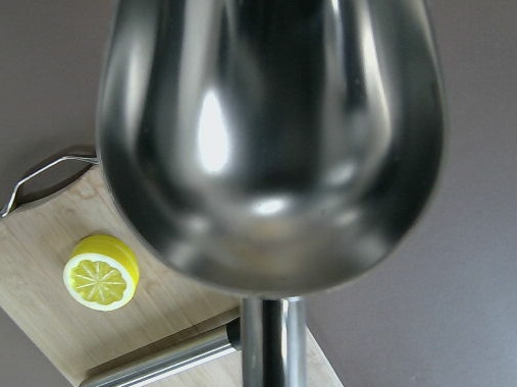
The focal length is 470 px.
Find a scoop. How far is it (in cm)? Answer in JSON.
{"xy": [271, 105], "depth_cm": 11.5}
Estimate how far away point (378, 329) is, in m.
0.423
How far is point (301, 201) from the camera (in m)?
0.116
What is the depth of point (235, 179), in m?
0.117
